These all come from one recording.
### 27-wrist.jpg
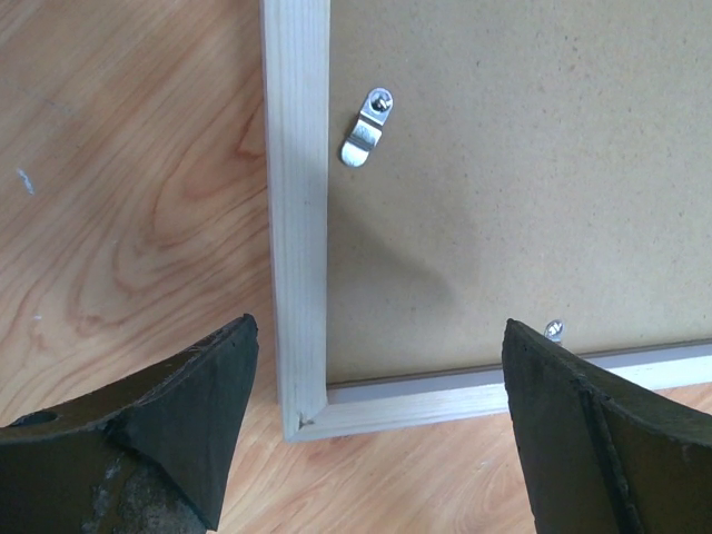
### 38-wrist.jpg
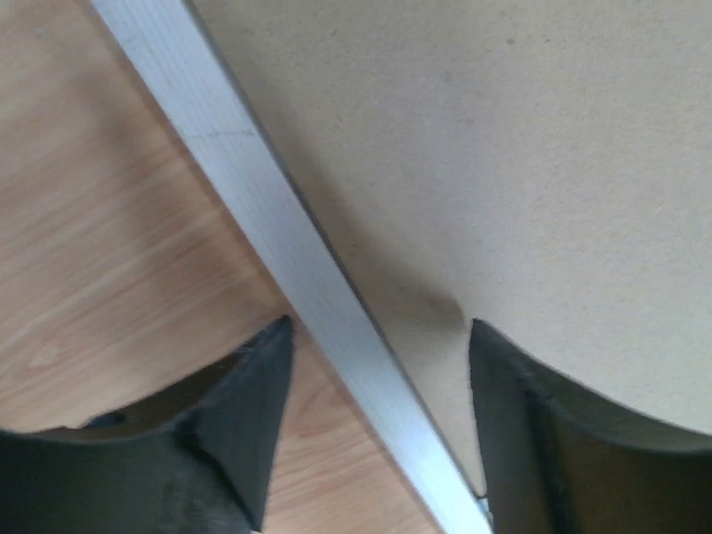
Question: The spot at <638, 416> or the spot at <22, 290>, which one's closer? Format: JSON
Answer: {"result": "spot at <638, 416>"}

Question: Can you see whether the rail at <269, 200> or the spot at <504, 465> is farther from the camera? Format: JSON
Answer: {"result": "rail at <269, 200>"}

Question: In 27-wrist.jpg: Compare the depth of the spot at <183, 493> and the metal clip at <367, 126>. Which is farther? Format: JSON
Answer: {"result": "metal clip at <367, 126>"}

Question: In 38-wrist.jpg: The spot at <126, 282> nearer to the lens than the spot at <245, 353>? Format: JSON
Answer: {"result": false}

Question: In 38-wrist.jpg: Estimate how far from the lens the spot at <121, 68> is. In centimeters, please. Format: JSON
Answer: {"result_cm": 12.1}

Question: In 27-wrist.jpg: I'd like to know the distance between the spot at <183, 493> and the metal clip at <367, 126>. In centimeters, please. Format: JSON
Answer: {"result_cm": 10.8}

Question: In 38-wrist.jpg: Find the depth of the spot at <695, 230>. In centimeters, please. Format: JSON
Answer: {"result_cm": 17.1}

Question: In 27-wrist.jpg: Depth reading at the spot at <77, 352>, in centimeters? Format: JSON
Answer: {"result_cm": 15.8}

